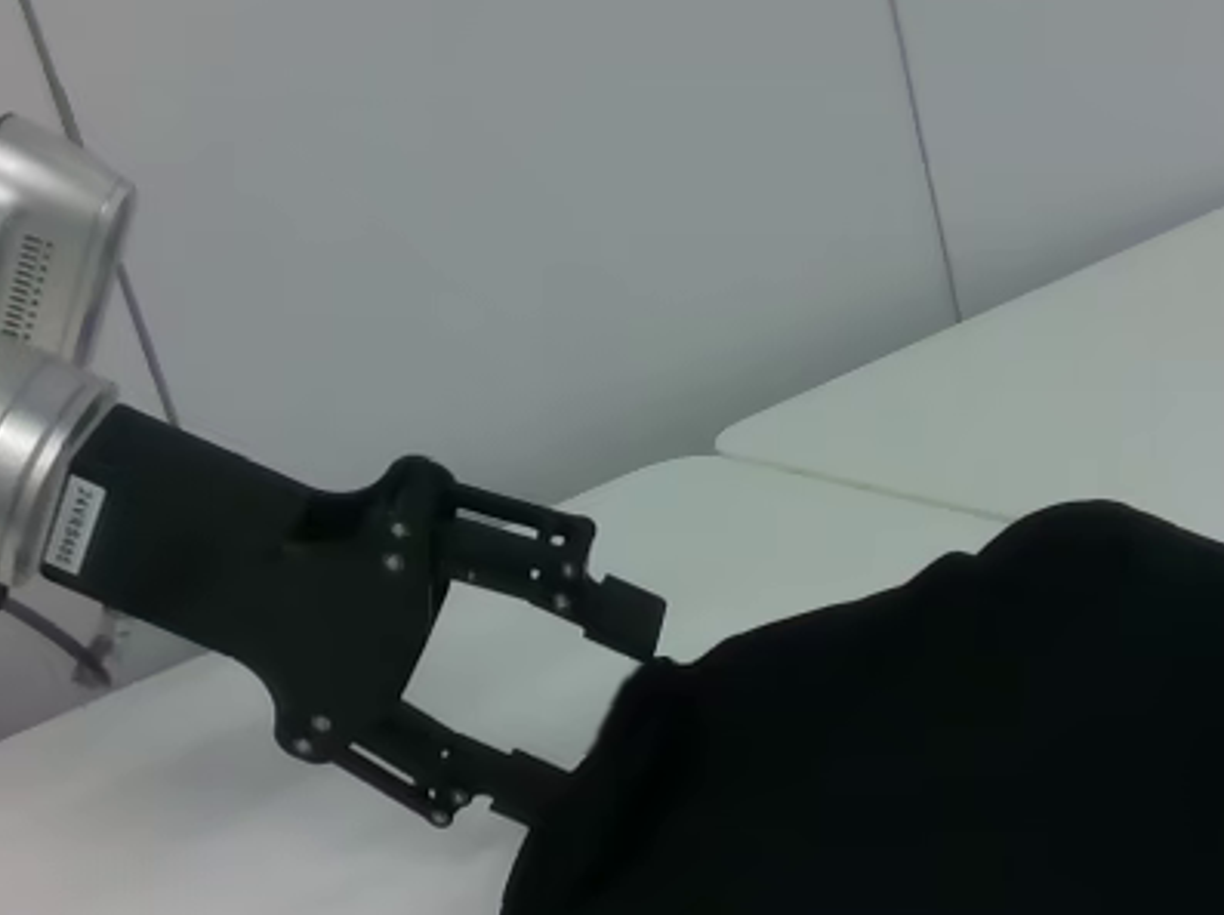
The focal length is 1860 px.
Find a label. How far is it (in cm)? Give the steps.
Location: (84, 500)
Opposite edges: (59, 571), (89, 480)
Size in pixels = √((89 - 59)² + (571 - 480)²) = 96 px
Physical size ≈ 2.5 cm
Distance = focal length · physical size / size in pixels = 1860 · 2.5 / 96 = 48.4 cm
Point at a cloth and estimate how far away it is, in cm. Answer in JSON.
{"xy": [1111, 833], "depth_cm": 45.5}
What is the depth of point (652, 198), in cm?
90.0
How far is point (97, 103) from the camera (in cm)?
78.5
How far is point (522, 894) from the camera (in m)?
0.486
